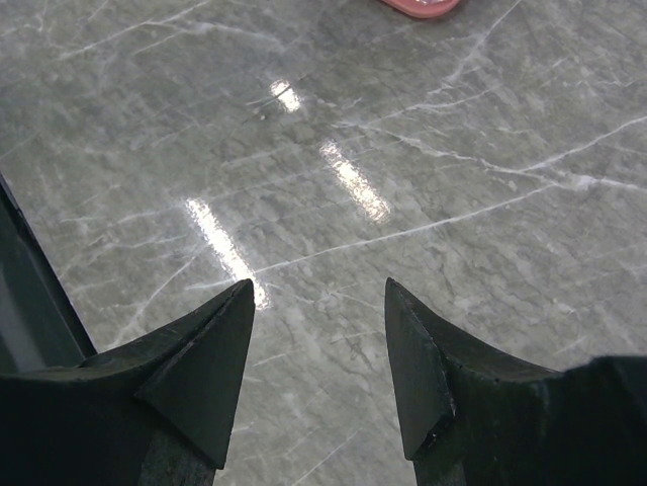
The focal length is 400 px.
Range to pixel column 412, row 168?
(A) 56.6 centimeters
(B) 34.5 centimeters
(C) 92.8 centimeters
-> B
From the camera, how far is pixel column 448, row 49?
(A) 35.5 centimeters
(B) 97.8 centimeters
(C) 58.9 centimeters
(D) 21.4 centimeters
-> A
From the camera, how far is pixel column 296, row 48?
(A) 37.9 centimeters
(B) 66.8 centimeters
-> A
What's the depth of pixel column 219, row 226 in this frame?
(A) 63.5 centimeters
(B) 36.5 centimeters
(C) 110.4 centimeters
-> B
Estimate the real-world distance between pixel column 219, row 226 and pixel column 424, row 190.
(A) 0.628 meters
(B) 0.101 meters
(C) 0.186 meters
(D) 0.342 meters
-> C
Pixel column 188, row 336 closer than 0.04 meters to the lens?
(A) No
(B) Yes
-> A
